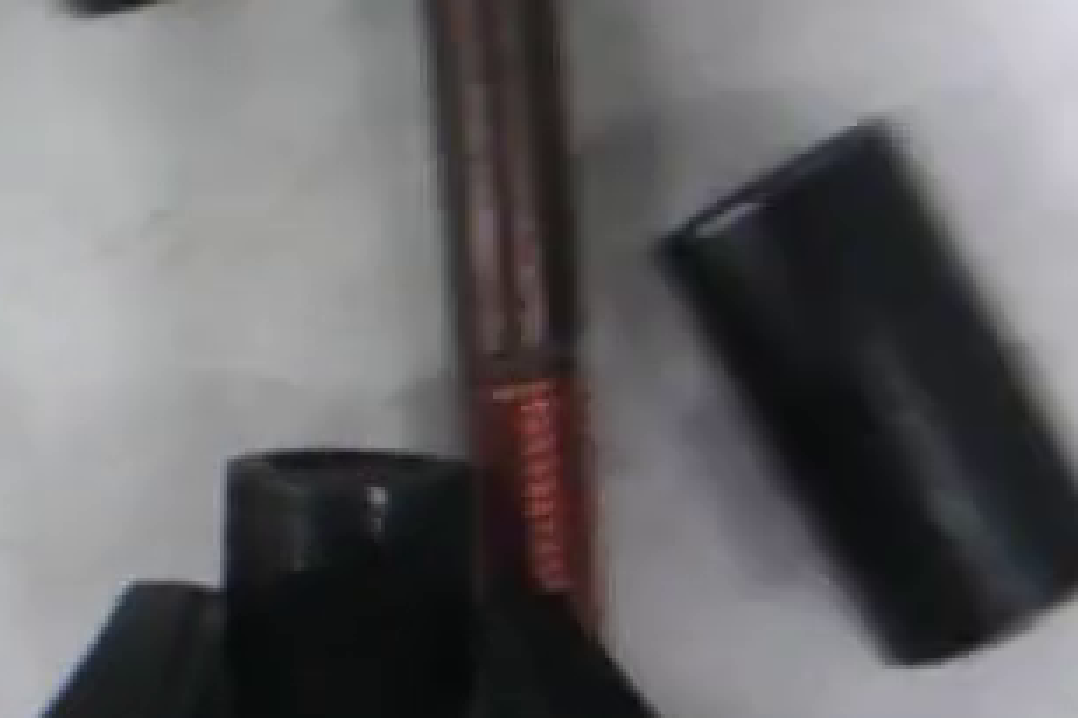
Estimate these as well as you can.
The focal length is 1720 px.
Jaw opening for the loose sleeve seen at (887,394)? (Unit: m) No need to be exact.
Close to 0.02m.

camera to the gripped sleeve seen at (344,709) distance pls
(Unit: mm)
The depth is 112mm.

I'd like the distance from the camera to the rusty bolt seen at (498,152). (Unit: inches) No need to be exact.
I'd say 5in.

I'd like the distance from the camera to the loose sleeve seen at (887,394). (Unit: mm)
I'd estimate 118mm.

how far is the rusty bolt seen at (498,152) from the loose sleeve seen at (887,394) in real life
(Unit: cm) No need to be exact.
Straight line: 3cm.

